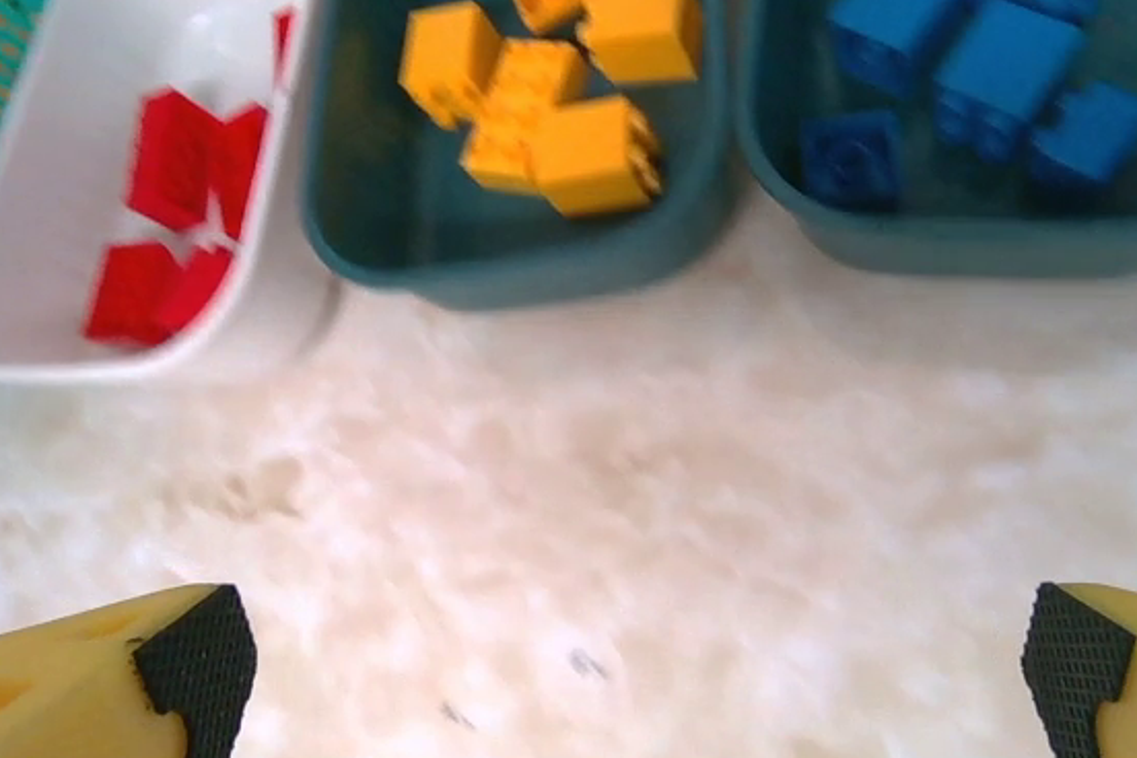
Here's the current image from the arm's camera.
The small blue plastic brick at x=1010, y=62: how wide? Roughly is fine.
Approx. 4 centimetres
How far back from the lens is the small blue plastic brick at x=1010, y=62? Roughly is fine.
Approx. 27 centimetres
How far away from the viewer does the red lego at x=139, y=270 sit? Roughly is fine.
Approx. 38 centimetres
